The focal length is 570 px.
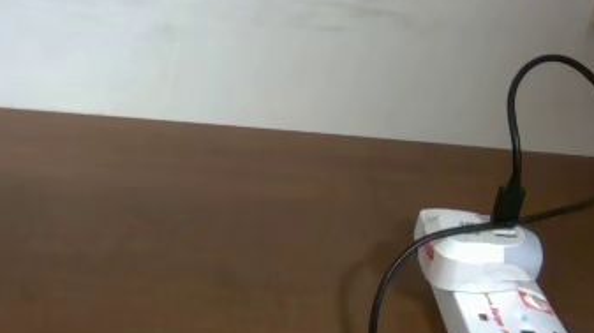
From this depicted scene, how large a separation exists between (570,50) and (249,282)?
42.3 centimetres

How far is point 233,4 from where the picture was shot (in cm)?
57.1

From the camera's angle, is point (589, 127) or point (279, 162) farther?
point (589, 127)

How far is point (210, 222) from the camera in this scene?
450 mm

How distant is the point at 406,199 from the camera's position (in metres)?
0.52

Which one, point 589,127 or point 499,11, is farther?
point 589,127

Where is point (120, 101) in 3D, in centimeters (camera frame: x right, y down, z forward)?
(-19.3, -7.1, 61.0)

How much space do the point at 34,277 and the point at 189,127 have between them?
0.919 ft

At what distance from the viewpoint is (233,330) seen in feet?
1.13

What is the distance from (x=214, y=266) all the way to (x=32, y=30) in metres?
0.35

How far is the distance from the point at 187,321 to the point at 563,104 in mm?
479

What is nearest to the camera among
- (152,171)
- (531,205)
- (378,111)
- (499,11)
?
(152,171)

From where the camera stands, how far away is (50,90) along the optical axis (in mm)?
599

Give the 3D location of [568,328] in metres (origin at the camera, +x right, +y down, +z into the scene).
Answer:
(0.178, 0.108, 0.394)

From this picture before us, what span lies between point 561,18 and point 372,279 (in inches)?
13.88

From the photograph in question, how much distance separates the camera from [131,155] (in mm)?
539

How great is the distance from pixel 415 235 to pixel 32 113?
420mm

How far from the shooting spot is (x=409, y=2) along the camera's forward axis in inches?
22.81

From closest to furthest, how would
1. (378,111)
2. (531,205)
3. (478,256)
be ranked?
(478,256) < (531,205) < (378,111)

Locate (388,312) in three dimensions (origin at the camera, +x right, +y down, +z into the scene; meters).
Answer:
(0.059, 0.096, 0.381)

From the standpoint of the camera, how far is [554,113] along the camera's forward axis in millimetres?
641

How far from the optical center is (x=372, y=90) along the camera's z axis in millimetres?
618

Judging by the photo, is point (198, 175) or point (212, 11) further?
point (212, 11)
